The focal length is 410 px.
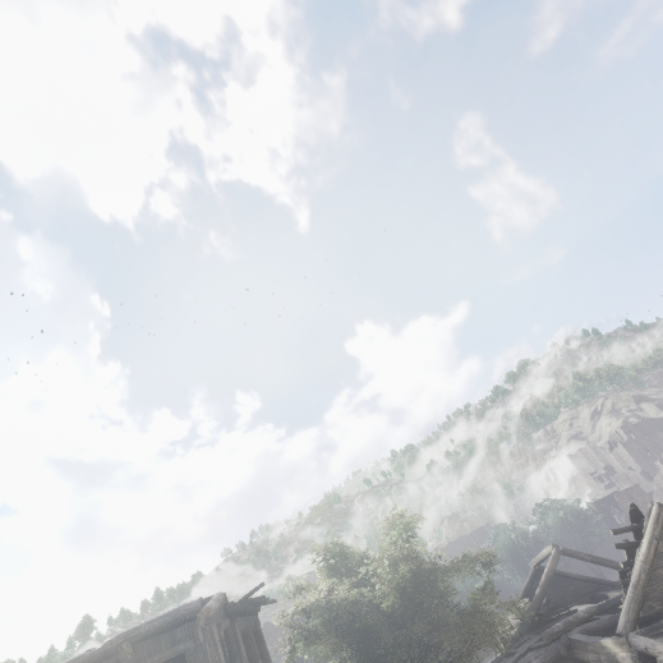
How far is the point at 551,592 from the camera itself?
85.5 feet

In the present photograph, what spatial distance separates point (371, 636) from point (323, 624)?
2444mm

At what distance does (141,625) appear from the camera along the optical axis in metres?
11.1

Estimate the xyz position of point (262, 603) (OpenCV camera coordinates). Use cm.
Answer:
(-294, 1136, 1626)

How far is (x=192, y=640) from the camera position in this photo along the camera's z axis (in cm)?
1083

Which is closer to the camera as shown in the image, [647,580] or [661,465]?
[647,580]

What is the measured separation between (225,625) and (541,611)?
17774 millimetres

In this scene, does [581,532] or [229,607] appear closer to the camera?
[229,607]

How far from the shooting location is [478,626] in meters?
20.3

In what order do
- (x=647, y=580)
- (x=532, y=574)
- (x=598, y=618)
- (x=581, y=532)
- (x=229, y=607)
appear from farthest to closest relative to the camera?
(x=581, y=532) > (x=532, y=574) > (x=598, y=618) > (x=647, y=580) > (x=229, y=607)

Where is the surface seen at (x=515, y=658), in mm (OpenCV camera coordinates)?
(8002, 14534, 17858)

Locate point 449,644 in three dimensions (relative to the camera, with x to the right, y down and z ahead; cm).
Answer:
(636, 1741, 2217)

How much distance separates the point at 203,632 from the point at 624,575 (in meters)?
16.6

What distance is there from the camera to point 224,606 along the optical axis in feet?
43.0

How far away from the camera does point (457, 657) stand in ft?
64.9

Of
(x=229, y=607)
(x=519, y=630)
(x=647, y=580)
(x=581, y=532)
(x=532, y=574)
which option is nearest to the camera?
(x=229, y=607)

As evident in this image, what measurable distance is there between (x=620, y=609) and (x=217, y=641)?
78.6 feet

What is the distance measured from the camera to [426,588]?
22258 mm

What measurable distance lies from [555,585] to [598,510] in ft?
162

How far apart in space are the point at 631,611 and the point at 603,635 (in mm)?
6366

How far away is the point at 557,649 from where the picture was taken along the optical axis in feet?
54.6

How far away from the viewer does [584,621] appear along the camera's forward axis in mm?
18736
